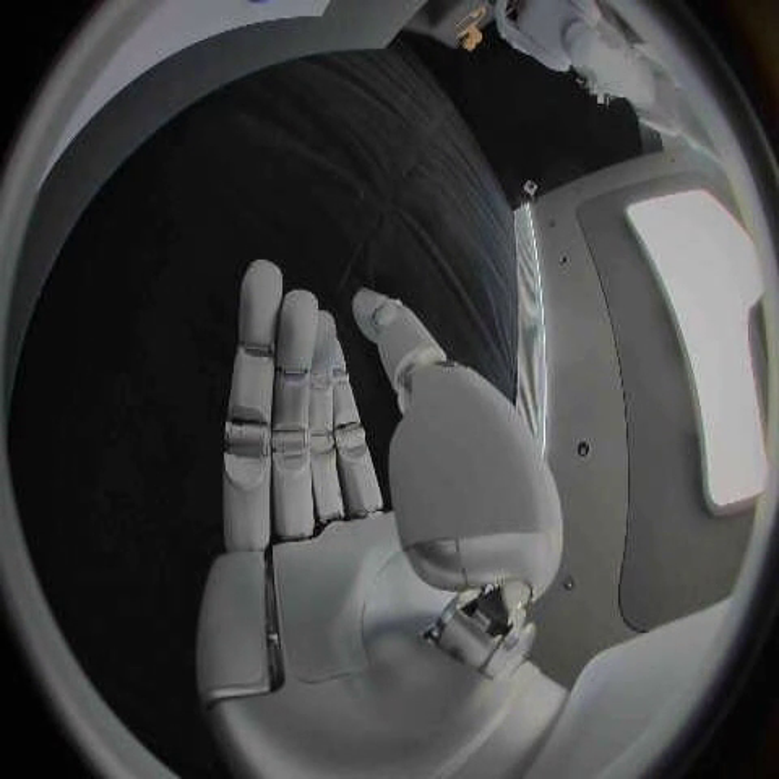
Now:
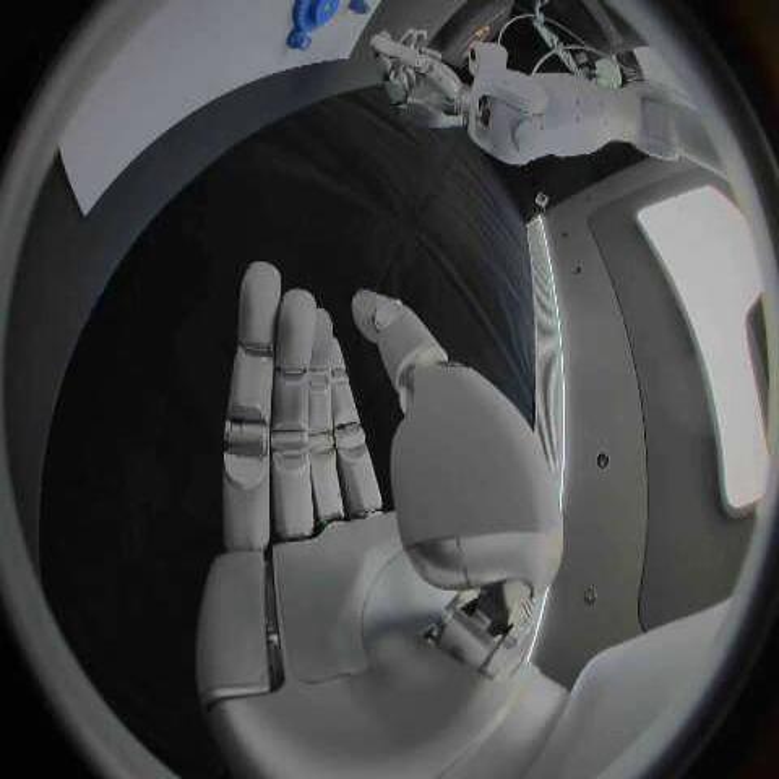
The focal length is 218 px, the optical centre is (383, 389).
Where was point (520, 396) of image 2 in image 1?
[501, 381]
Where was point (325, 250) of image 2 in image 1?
[298, 222]
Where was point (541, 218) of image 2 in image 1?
[528, 205]
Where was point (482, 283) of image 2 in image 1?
[466, 265]
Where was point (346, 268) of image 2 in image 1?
[320, 241]
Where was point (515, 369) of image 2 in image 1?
[498, 354]
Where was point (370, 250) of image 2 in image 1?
[347, 224]
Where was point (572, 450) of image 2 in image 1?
[553, 438]
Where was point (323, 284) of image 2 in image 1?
[295, 258]
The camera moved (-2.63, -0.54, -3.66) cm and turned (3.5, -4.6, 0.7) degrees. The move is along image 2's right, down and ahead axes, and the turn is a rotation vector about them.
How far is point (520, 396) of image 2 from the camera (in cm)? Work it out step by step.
In image 1: (501, 381)
Lens distortion: too large to triangulate
Depth ≈ 121.3 cm
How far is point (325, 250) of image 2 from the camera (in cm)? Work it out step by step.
In image 1: (298, 222)
Lens distortion: too large to triangulate
Depth ≈ 62.3 cm
